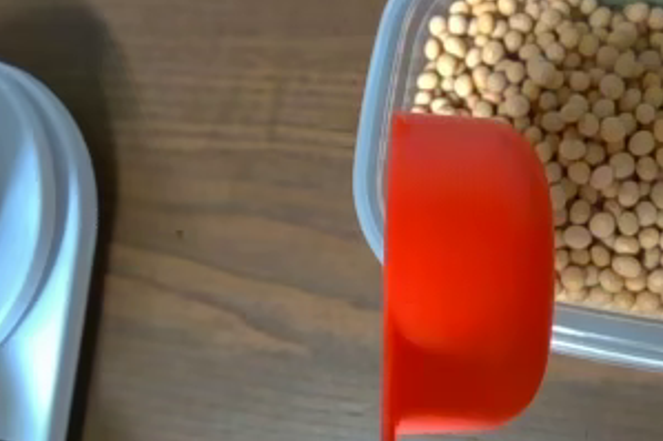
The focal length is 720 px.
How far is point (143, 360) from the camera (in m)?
0.30
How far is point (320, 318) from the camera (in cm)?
28.1
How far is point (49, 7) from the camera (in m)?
0.34
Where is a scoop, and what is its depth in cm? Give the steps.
Position in the image: (468, 242)
Edge pixels: (383, 308), (550, 311)
Apparent span = sqrt((550 - 383)**2 + (311 - 308)**2) = 167 px
True span ~ 2.3 cm
Distance from the camera = focal length * true span / apparent span = 720 * 2.3 / 167 = 9.9 cm
